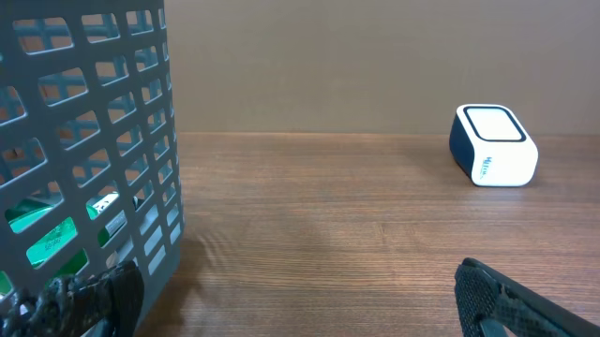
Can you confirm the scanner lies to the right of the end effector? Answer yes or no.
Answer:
Yes
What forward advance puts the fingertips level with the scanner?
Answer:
Around 32.7 centimeters
